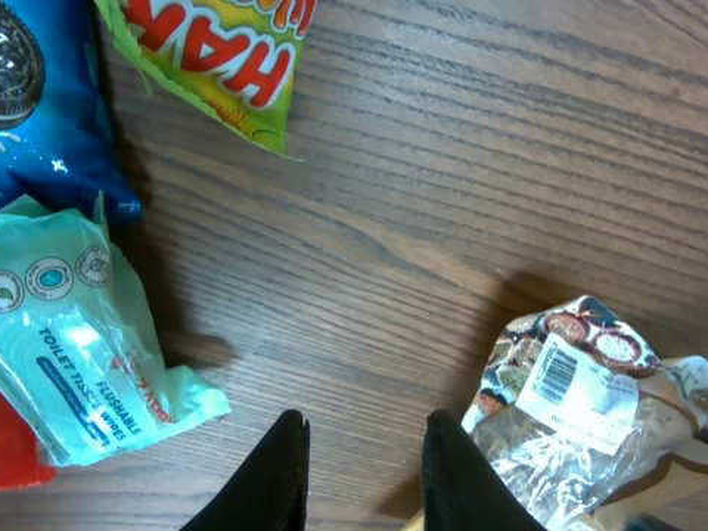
What's the distance between the gripper's fingertips and the teal wipes pack at (31, 279) in millimeters? Answer: 126 mm.
tcp to the Oreo pack at (22, 115) along the approach axis, how far
In millimeters, please. Answer: 80 mm.
How far must I translate sideways so my jaws align with the Oreo pack at (22, 115) in millimeters? Answer: Left 103 mm.
To aim at the Oreo pack at (22, 115), must I shift up or down in what my camera sees? Answer: Up.
